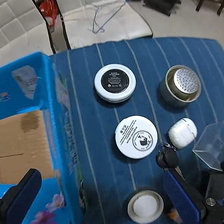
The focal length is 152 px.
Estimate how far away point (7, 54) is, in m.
0.697
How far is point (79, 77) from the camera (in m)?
0.281
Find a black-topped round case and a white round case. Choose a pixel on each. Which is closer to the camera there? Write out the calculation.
Black-topped round case: pixel (114, 86), depth ~ 24.7 cm
White round case: pixel (136, 136), depth ~ 22.2 cm
Compare the depths: 22.2 < 24.7
Closer: white round case
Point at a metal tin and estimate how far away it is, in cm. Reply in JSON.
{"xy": [180, 86], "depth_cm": 21.0}
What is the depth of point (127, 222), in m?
0.234
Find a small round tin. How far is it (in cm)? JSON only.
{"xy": [145, 205], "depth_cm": 21.9}
